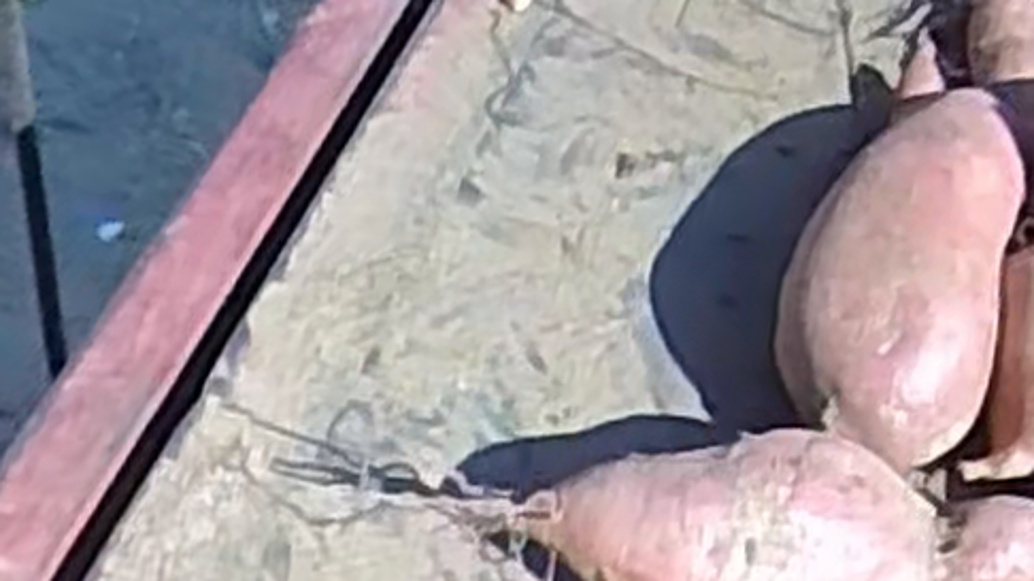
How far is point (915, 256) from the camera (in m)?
0.528
